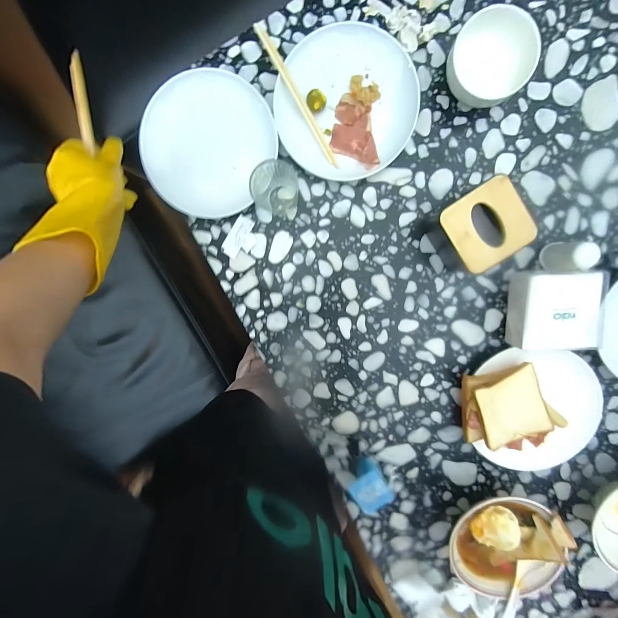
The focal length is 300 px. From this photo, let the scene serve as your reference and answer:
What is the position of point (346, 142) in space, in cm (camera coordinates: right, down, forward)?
(6.1, -26.9, 48.3)

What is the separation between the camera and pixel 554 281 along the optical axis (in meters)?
0.449

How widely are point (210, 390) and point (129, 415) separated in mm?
211

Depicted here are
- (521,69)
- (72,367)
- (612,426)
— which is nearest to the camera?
(521,69)

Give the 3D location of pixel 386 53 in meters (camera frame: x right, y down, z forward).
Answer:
(0.117, -0.386, 0.450)

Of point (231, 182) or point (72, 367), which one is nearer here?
point (231, 182)

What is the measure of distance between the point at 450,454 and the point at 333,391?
25.2cm

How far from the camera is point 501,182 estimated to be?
0.409 m

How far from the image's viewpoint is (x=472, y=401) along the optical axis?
1.634 ft

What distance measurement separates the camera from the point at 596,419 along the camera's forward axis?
0.516 m

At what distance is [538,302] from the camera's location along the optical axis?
45.6 centimetres

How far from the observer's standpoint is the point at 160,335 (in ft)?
2.602

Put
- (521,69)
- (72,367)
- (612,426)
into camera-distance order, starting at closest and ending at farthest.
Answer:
(521,69), (612,426), (72,367)

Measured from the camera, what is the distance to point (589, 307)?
17.84 inches

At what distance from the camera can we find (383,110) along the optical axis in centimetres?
47.6

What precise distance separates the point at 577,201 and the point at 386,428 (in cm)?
50.4

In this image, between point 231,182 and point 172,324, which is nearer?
point 231,182

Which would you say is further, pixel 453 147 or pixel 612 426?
pixel 612 426

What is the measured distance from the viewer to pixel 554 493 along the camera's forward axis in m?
0.561

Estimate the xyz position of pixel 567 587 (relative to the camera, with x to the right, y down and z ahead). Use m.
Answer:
(0.507, 0.545, 0.585)

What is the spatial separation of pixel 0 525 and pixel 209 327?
0.690m

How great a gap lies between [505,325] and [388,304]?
206mm

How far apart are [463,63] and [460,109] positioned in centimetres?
6.1
